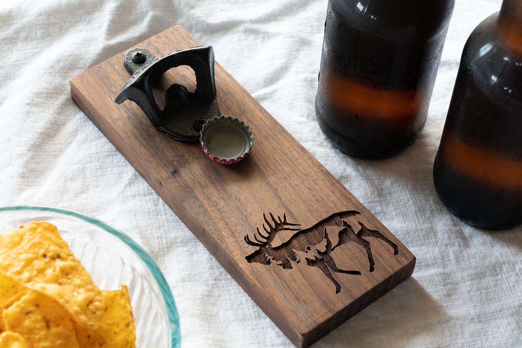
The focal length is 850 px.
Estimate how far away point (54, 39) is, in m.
0.58
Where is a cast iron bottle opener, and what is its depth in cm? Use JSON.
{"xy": [177, 96], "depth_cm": 52.0}
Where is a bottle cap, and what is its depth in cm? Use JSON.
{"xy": [226, 139], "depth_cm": 50.8}
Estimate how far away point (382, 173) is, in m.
0.53
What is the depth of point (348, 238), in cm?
47.4
